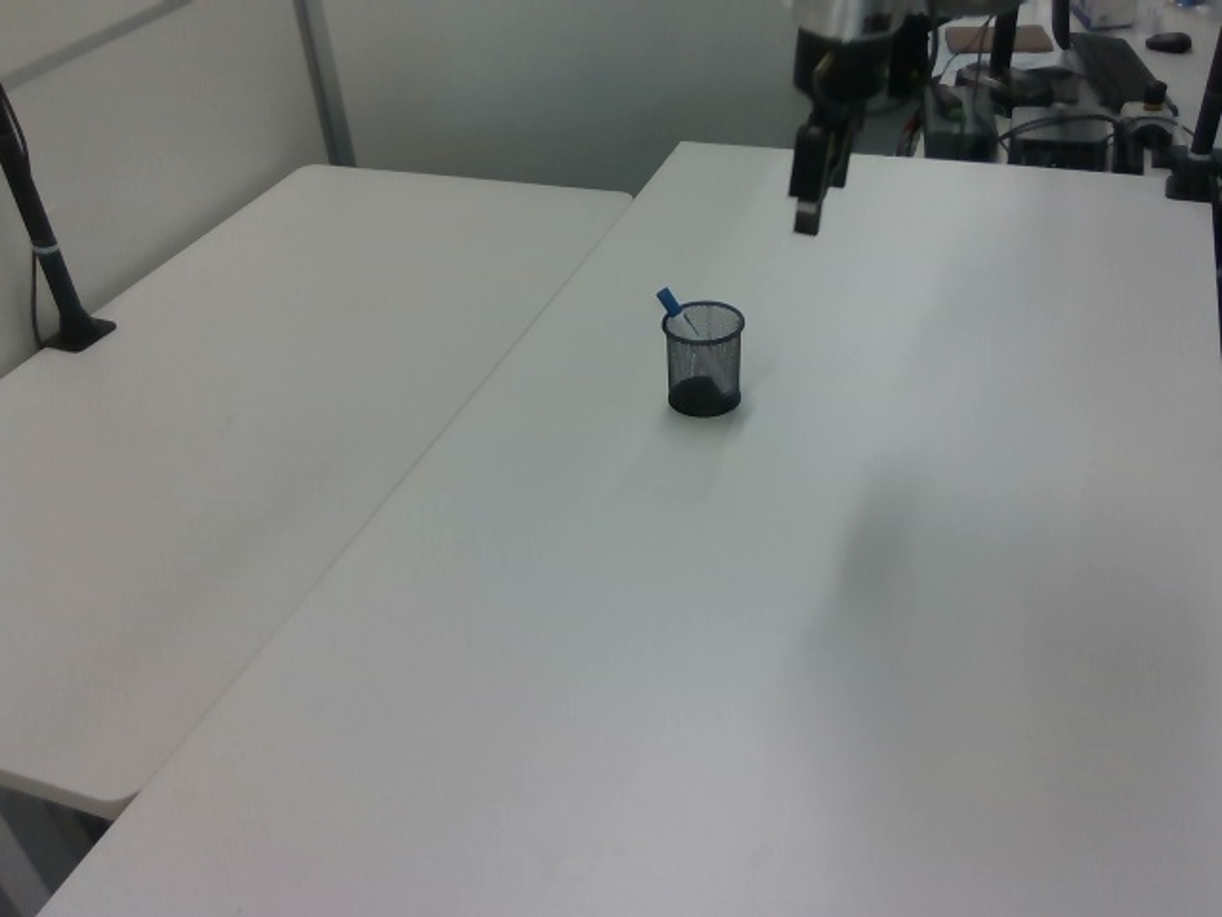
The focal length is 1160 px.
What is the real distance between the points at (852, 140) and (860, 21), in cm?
15.5
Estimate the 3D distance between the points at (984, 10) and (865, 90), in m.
0.153
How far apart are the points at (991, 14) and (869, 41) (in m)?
0.151
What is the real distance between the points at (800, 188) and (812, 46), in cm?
11.0
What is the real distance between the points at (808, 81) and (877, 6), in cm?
8.1
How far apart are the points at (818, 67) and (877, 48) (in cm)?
4.7
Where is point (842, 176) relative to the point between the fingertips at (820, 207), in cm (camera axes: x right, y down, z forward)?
2.5, -3.2, 2.0
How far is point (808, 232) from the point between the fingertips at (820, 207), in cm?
5.5
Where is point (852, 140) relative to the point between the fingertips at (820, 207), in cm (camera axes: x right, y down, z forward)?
2.7, -5.7, -1.2
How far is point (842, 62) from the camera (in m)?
0.915
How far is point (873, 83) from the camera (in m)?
0.933
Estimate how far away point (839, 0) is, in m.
0.879
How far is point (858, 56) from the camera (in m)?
0.911
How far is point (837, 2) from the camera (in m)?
0.881
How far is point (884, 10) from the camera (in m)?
0.885
